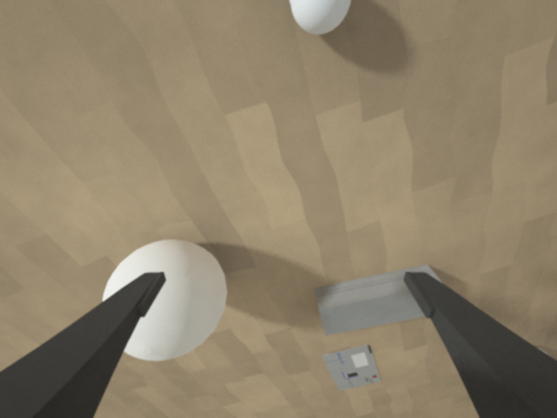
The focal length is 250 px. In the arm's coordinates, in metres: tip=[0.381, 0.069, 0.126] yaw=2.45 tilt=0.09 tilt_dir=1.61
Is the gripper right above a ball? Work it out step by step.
Ball: at (177, 300)
Spot straight below the gripper: (275, 178)
Offset right in the picture ~ -0.055 m
Offset up in the picture ~ -0.045 m
Picture right, in the arm's axes = (cos(yaw), sin(yaw)) = (cos(2.45), sin(2.45)) = (-0.770, 0.638)
Picture up, in the arm's axes = (-sin(yaw), cos(yaw)) = (-0.638, -0.770)
Move = offset right * picture right + offset up * picture up = -0.055 * (-0.770, 0.638) + (-0.045) * (-0.638, -0.770) = (0.071, 0.000) m
New position = tip + move = (0.381, 0.069) + (0.071, 0.000) = (0.452, 0.069) m
Distance to move = sqrt(0.071**2 + 0.000**2) = 0.071 m
Lined up (within 0.02 m)? 0.071 >= 0.02, so no
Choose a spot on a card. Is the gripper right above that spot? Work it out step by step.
Card: at (352, 367)
Spot straight below the gripper: (275, 178)
Offset right in the picture ~ 0.087 m
Offset up in the picture ~ -0.243 m
Picture right, in the arm's axes = (cos(yaw), sin(yaw)) = (cos(2.45), sin(2.45)) = (-0.770, 0.638)
Picture up, in the arm's axes = (-sin(yaw), cos(yaw)) = (-0.638, -0.770)
Move = offset right * picture right + offset up * picture up = 0.087 * (-0.770, 0.638) + (-0.243) * (-0.638, -0.770) = (0.088, 0.243) m
New position = tip + move = (0.381, 0.069) + (0.088, 0.243) = (0.469, 0.312) m
Distance to move = sqrt(0.088**2 + 0.243**2) = 0.258 m
Lined up (within 0.02 m)? 0.258 >= 0.02, so no
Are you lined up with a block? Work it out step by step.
Block: at (368, 301)
Spot straight below the gripper: (275, 178)
Offset right in the picture ~ 0.073 m
Offset up in the picture ~ -0.101 m
Picture right, in the arm's axes = (cos(yaw), sin(yaw)) = (cos(2.45), sin(2.45)) = (-0.770, 0.638)
Picture up, in the arm's axes = (-sin(yaw), cos(yaw)) = (-0.638, -0.770)
Move = offset right * picture right + offset up * picture up = 0.073 * (-0.770, 0.638) + (-0.101) * (-0.638, -0.770) = (0.008, 0.124) m
New position = tip + move = (0.381, 0.069) + (0.008, 0.124) = (0.389, 0.193) m
Distance to move = sqrt(0.008**2 + 0.124**2) = 0.124 m
Lined up (within 0.02 m)? 0.124 >= 0.02, so no
